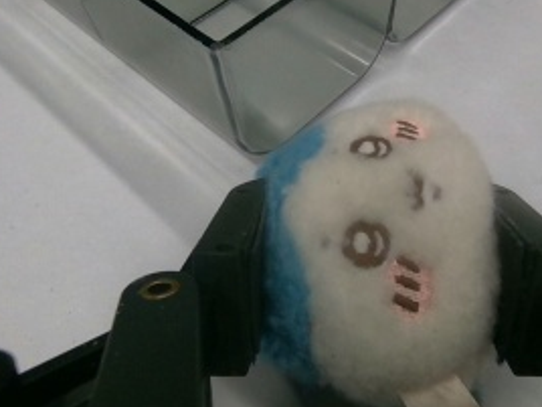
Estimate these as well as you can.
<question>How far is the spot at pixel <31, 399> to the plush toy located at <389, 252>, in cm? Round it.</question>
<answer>~5 centimeters.</answer>
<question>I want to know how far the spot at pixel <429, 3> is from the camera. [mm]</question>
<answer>~151 millimeters.</answer>
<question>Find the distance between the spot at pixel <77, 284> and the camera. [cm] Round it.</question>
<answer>~11 centimeters.</answer>
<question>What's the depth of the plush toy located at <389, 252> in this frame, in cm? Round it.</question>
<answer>~7 centimeters.</answer>
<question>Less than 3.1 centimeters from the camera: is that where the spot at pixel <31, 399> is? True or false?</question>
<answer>False.</answer>
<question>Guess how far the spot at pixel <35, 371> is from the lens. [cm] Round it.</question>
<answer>~6 centimeters.</answer>
